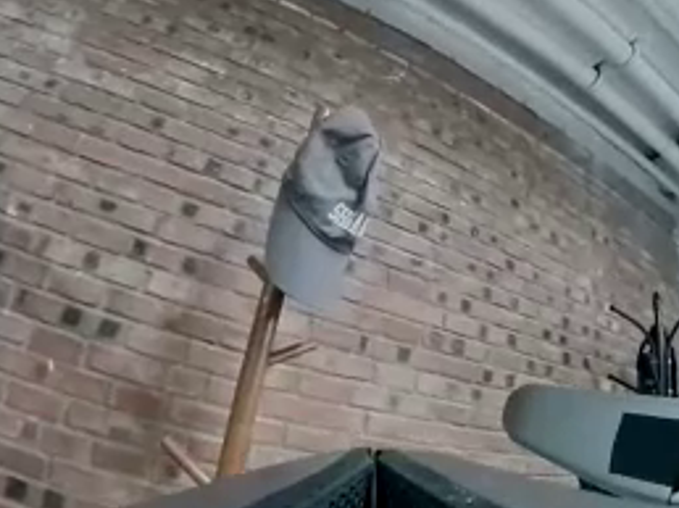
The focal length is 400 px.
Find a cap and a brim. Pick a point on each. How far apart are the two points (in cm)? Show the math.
Cap: pixel (322, 209), depth ≈ 44.8 cm
Brim: pixel (303, 264), depth ≈ 44.9 cm
Gap in the image plane ≈ 6.7 cm
Depth gap = 44.9 - 44.8 = 0.1 cm
Distance = sqrt(gap in the image plane^2 + depth gap^2) = sqrt(6.7^2 + 0.1^2) = 6.7 cm
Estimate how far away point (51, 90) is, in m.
0.743
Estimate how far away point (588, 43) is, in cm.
125.0
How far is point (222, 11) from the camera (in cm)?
100.9
